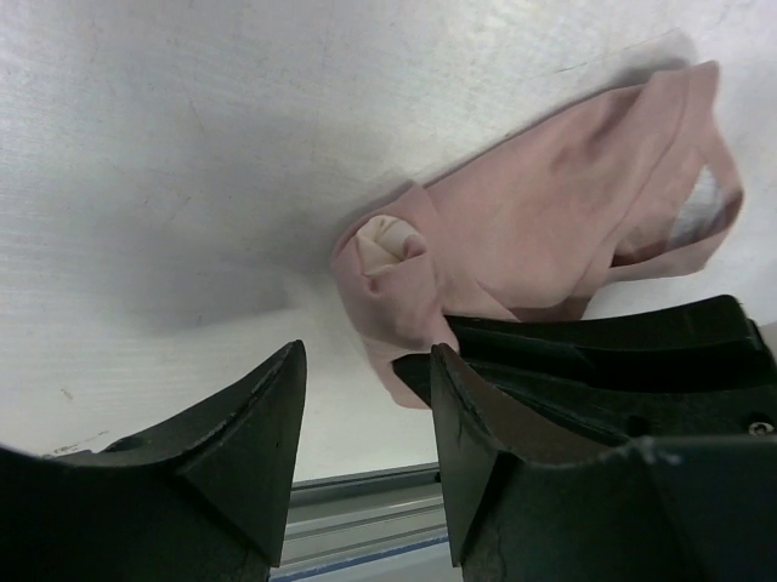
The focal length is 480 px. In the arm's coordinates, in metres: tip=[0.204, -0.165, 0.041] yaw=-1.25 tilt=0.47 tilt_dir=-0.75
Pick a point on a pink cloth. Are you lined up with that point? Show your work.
Pink cloth: at (565, 212)
Going straight down, the gripper lands at: (354, 323)
Gap right in the image ≈ 0.079 m
Gap up in the image ≈ 0.025 m
Image right, in the arm's axes = (cos(yaw), sin(yaw)) = (cos(-1.25), sin(-1.25)) = (0.315, -0.949)
Image up, in the arm's axes = (-sin(yaw), cos(yaw)) = (0.949, 0.315)
Move = gap right × image right + gap up × image up = 0.079 × (0.315, -0.949) + 0.025 × (0.949, 0.315) = (0.049, -0.067) m
New position = tip + move = (0.204, -0.165) + (0.049, -0.067) = (0.253, -0.232) m
Distance to move = √(0.049² + (-0.067)²) = 0.083 m
Lined up (within 0.02 m)? 0.083 ≥ 0.02, so no
